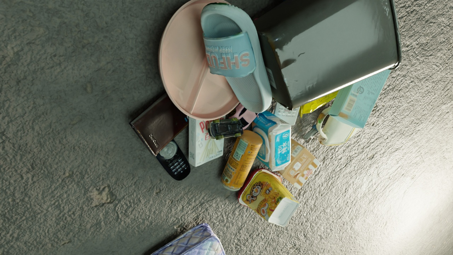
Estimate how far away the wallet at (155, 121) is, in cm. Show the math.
Edges: (142, 142), (180, 110)
Physical span ≈ 9.7 cm
Span in pixels = √((180 − 142)² + (142 − 110)²) = 50 px
Focal length ≈ 320 px
Distance = focal length × physical span ÷ span in pixels = 320 × 9.7 ÷ 50 = 62.1 cm
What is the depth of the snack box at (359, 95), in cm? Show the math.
Edges: (388, 69), (359, 128)
Physical span ≈ 15.4 cm
Span in pixels = √((388 − 359)² + (128 − 69)²) = 66 px
Distance = focal length × physical span ÷ span in pixels = 320 × 15.4 ÷ 66 = 74.7 cm
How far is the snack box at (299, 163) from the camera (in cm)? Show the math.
Edges: (291, 140), (320, 163)
Physical span ≈ 10.1 cm
Span in pixels = √((320 − 291)² + (163 − 140)²) = 37 px
Distance = focal length × physical span ÷ span in pixels = 320 × 10.1 ÷ 37 = 87.4 cm
